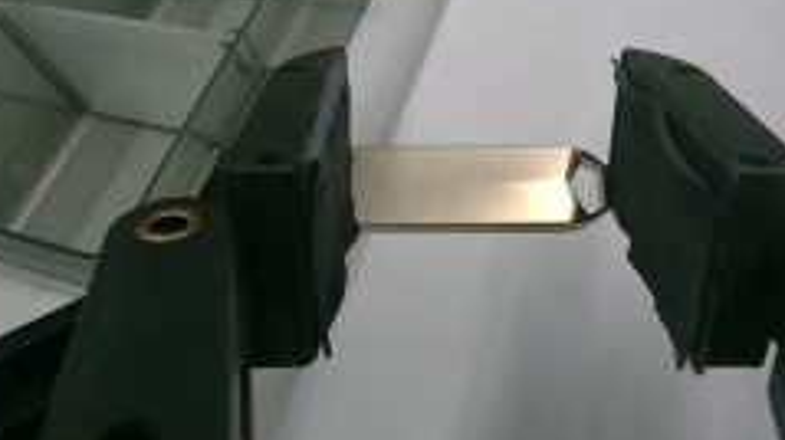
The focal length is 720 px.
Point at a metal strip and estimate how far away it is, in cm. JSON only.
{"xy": [428, 188], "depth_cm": 9.6}
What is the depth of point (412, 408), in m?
0.137
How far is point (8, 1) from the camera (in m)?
0.158
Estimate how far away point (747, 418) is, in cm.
12.8
